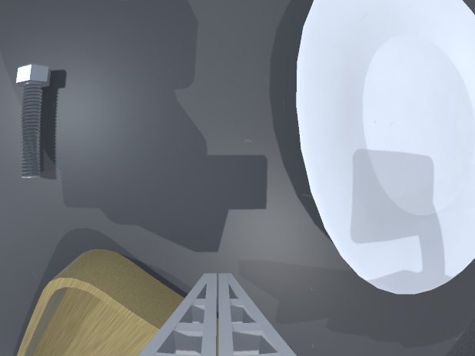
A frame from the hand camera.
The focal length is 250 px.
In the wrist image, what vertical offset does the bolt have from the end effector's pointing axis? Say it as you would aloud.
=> Sixty-seven millimetres up.
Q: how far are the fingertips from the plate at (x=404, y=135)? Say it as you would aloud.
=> One hundred nine millimetres.
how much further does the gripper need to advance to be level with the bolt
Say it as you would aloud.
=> Eleven millimetres.
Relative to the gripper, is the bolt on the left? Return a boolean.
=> True
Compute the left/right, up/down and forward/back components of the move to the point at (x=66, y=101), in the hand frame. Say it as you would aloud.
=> Seventy millimetres to the left, seventy-two millimetres up, twenty-two millimetres forward.
